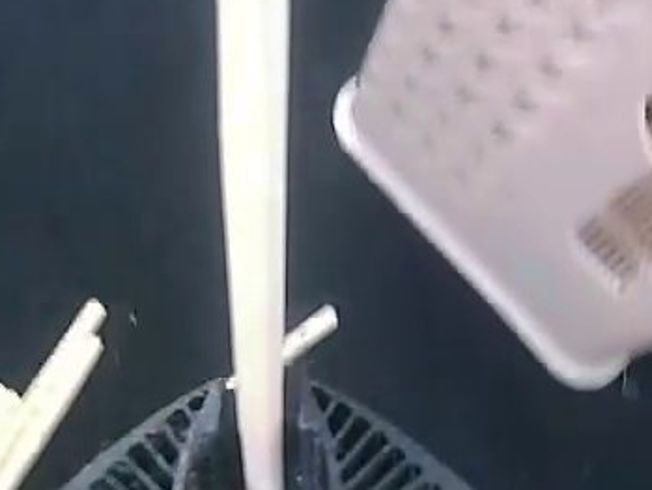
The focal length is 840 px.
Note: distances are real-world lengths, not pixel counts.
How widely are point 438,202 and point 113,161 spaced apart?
0.383 ft

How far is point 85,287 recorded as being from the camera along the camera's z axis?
0.931ft

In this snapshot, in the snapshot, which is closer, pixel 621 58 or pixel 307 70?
pixel 621 58

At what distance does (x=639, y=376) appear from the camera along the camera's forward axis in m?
0.312

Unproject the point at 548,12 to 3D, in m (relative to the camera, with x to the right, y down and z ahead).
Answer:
(0.057, -0.059, 0.218)

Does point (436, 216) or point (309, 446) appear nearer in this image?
point (309, 446)

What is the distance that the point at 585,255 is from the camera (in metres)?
0.260

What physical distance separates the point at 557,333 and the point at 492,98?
9.4 cm

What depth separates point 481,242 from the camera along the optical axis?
300 mm

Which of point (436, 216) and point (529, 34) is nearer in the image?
point (529, 34)

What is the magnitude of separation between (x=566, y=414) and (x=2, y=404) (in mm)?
191

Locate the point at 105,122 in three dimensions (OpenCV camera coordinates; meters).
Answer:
(-0.079, -0.044, 0.310)

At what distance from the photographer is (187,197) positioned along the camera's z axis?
11.99 inches

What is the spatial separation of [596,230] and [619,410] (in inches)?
3.47

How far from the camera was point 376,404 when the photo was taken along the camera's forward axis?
0.943 feet

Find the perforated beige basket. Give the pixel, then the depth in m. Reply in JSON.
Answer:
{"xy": [637, 98], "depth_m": 0.214}

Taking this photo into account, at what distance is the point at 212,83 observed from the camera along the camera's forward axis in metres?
0.325

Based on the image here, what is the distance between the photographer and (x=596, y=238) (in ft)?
0.831
